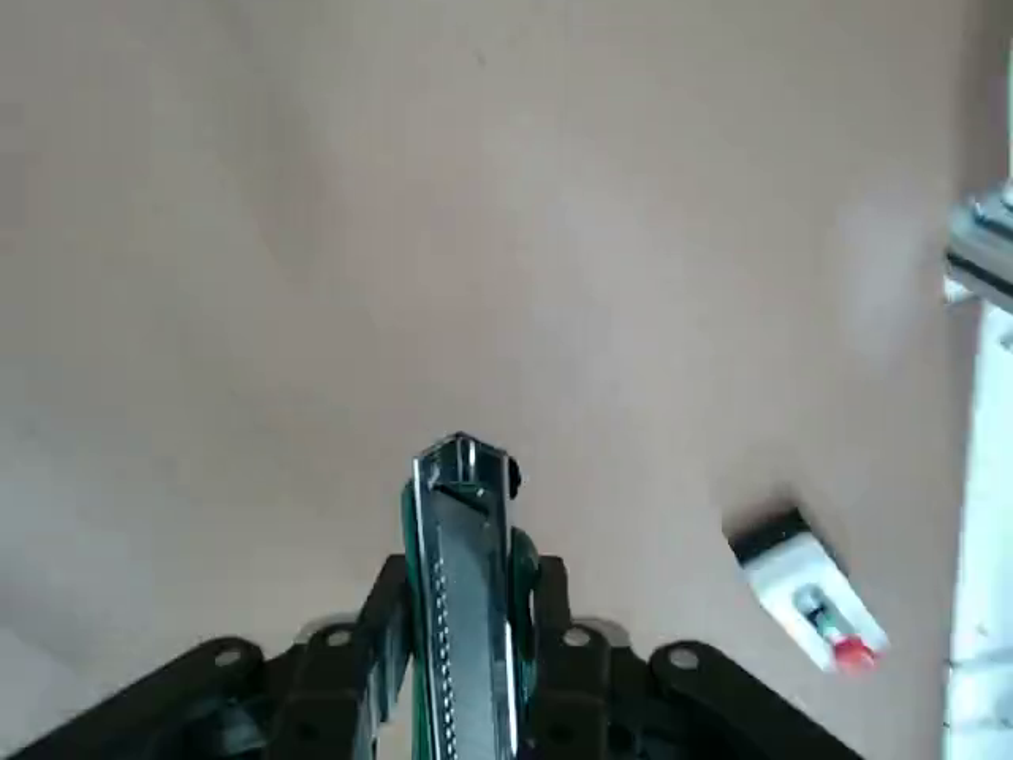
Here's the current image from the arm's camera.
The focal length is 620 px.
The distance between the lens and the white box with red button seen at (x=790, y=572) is 52.0cm.
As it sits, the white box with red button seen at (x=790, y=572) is 8.2cm tall.
